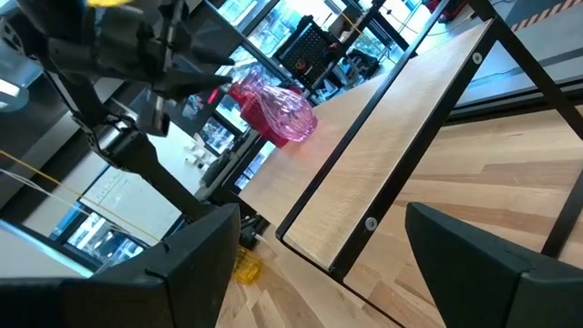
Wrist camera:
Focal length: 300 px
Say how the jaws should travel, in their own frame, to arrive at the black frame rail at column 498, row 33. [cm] 13.5 centimetres right; 7.0 centimetres up; 13.7 centimetres forward
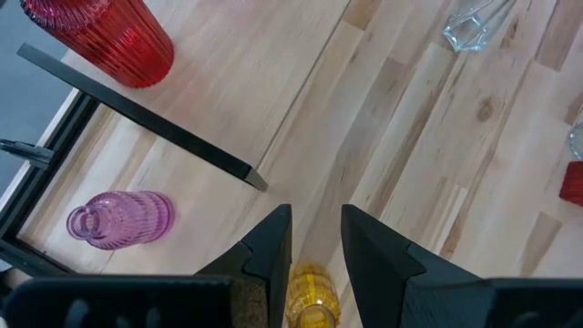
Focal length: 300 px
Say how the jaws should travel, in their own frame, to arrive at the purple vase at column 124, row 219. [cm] 17.9 centimetres left; 9.4 centimetres down; 16.0 centimetres forward
